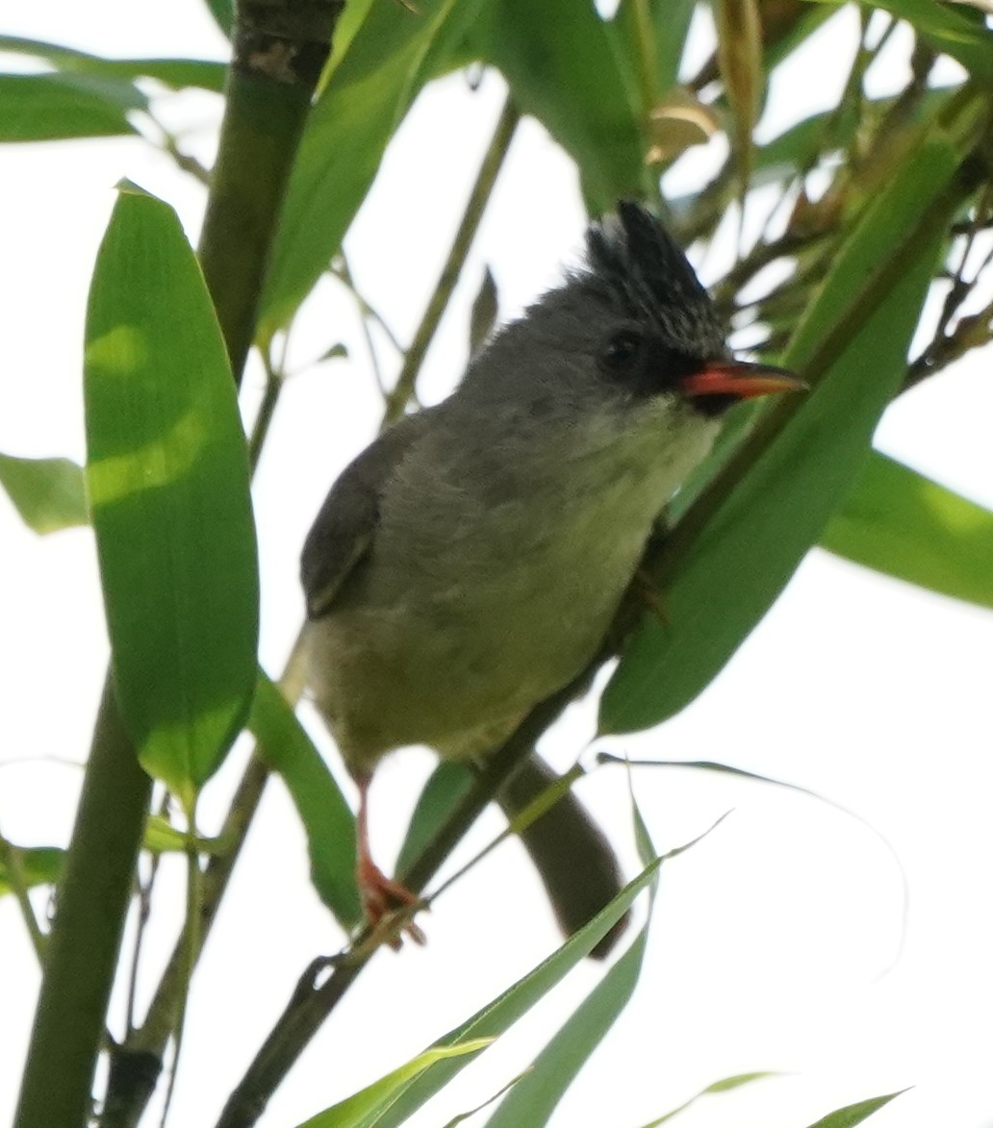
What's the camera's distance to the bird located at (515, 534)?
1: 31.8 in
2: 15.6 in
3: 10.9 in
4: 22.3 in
3
